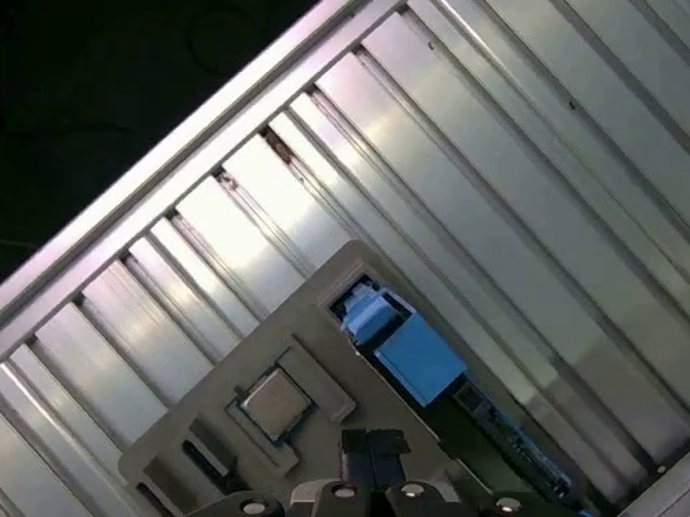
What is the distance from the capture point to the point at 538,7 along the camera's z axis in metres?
0.358

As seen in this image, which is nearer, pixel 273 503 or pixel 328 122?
pixel 273 503

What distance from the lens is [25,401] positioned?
0.344 metres

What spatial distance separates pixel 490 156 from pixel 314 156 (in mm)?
114

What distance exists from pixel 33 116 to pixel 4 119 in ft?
0.206

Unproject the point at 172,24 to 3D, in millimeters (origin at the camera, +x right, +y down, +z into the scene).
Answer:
(-370, -502, 1150)

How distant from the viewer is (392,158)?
35.4cm

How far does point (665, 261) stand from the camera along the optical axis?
14.12 inches

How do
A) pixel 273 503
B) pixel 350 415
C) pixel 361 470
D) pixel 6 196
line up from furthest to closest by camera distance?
1. pixel 6 196
2. pixel 350 415
3. pixel 361 470
4. pixel 273 503

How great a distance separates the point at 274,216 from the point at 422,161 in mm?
102

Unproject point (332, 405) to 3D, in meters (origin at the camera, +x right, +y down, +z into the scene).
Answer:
(-0.008, 0.089, 0.334)

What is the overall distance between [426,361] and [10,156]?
1.229 meters

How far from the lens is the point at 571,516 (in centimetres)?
10.8

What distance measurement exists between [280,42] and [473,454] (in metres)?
0.273

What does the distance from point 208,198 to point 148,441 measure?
0.156m

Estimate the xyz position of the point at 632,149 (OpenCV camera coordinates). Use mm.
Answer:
(188, -71, 359)

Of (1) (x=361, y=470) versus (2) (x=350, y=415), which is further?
(2) (x=350, y=415)

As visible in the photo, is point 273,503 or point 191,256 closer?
point 273,503

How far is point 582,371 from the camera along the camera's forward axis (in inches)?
14.02

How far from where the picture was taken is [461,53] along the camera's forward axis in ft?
1.167

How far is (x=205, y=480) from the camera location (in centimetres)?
33.8

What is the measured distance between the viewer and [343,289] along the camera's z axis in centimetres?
31.0

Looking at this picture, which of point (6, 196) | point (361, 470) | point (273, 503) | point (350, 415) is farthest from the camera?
point (6, 196)
